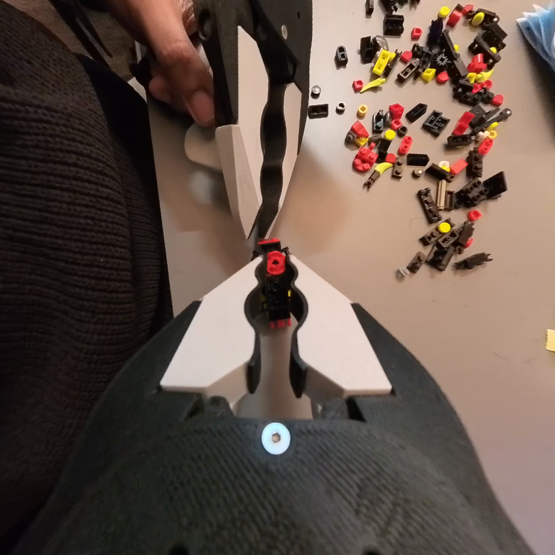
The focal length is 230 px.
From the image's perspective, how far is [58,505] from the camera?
1.72 inches

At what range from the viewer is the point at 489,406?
6.89 inches

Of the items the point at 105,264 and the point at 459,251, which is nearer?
the point at 105,264

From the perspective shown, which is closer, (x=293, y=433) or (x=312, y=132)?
(x=293, y=433)

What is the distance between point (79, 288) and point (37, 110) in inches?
3.46

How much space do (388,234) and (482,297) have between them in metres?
0.088

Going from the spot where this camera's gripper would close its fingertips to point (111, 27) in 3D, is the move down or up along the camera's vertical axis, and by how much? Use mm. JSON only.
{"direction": "up", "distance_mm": 1002}

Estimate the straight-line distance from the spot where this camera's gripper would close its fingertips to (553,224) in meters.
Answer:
0.230

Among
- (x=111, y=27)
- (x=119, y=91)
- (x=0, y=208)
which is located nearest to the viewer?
(x=0, y=208)

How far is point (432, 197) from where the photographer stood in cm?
19.2

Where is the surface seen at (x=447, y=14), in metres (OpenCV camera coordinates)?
(0.149, -0.230, 0.204)

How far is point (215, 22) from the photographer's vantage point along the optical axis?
9.7cm

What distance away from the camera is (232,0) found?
0.101 metres

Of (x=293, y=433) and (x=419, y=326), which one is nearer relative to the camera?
(x=293, y=433)

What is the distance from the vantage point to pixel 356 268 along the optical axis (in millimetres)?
185

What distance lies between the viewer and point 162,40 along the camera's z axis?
0.124m

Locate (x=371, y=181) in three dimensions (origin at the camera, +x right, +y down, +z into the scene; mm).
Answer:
(75, -77, 187)

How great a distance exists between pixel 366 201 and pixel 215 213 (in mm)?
123

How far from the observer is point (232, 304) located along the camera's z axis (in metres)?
0.093

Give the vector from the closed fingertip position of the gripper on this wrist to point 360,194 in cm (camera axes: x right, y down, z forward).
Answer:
(6.8, -5.4, 3.8)

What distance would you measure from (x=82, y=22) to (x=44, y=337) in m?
1.275

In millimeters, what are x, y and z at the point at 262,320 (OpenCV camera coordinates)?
(-11, 33, 179)

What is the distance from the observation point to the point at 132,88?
22.3 centimetres

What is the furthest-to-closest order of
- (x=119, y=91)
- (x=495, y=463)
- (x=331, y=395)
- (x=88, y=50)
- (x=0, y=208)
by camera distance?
(x=88, y=50)
(x=119, y=91)
(x=495, y=463)
(x=0, y=208)
(x=331, y=395)

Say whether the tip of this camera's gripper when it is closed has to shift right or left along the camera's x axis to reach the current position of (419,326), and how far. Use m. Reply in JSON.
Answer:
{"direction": "right", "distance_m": 0.110}

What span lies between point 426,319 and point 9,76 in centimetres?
28.8
